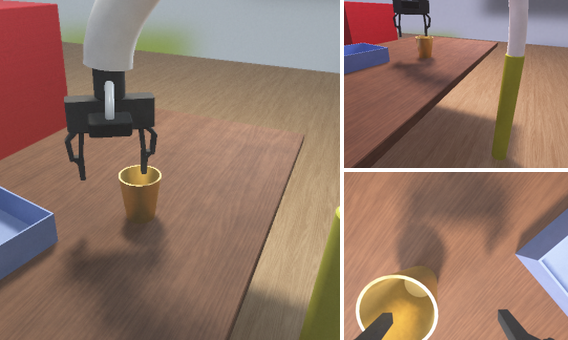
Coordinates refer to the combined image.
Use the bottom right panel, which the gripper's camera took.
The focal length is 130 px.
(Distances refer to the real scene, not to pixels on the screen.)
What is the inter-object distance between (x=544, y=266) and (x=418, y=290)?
0.185 meters

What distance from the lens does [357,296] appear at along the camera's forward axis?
0.221 metres

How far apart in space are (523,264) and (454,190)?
6.44 inches

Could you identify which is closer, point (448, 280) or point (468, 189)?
point (468, 189)

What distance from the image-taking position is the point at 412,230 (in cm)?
20.7

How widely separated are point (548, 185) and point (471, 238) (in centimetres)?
14.3

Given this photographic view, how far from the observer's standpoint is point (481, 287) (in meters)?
0.223

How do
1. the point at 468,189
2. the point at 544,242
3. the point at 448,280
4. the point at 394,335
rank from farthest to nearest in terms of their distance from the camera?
the point at 448,280
the point at 468,189
the point at 544,242
the point at 394,335

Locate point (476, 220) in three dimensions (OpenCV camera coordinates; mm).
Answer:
(32, -57, 206)

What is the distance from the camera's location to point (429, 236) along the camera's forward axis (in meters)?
0.208

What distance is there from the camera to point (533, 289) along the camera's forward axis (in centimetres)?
22.6

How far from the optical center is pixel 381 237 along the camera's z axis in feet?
0.680

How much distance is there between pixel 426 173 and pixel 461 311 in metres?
0.230

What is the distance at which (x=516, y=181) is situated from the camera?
19.9cm

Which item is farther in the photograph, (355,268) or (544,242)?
(355,268)

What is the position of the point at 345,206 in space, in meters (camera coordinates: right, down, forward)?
(-0.169, -0.076, 0.199)

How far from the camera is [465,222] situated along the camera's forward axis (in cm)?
20.6
